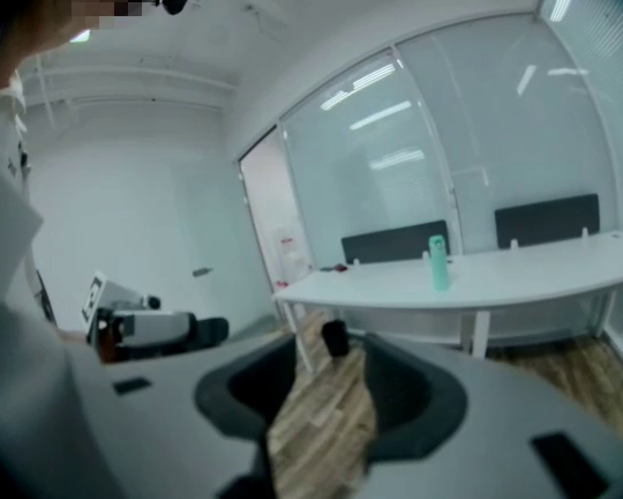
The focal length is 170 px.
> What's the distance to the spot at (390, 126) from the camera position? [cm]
about 99.2 centimetres
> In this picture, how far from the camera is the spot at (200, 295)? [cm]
about 178.8 centimetres
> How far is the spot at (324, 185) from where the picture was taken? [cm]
about 145.6 centimetres
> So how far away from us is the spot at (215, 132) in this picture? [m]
about 2.144 metres
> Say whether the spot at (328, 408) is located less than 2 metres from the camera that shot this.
yes
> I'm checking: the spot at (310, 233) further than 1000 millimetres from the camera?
yes
